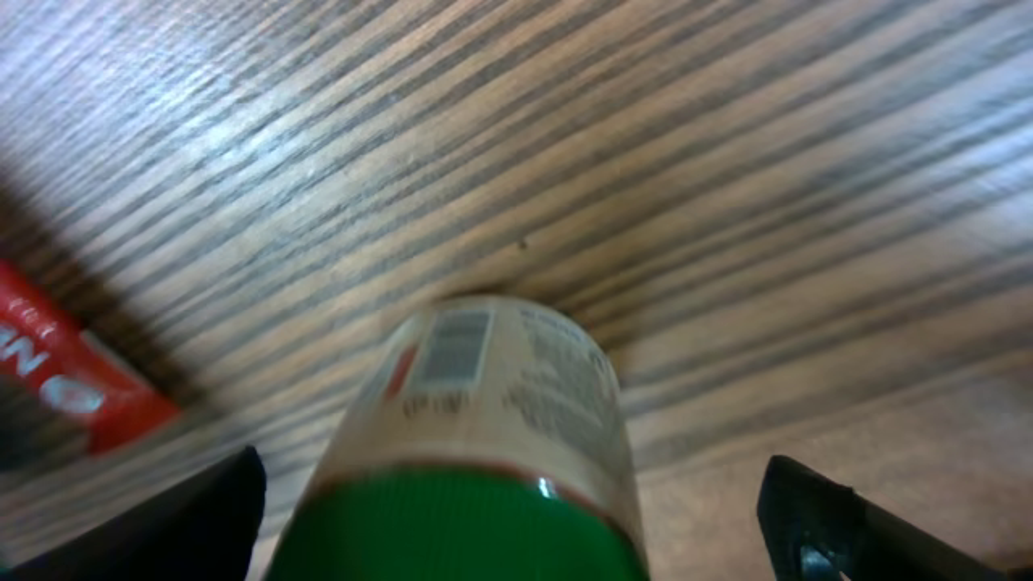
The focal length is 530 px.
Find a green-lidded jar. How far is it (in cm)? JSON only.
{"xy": [472, 484], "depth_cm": 7.3}
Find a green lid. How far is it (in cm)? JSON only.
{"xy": [436, 523], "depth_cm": 6.9}
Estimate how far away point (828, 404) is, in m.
0.140
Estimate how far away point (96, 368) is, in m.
0.147
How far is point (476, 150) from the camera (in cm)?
11.9
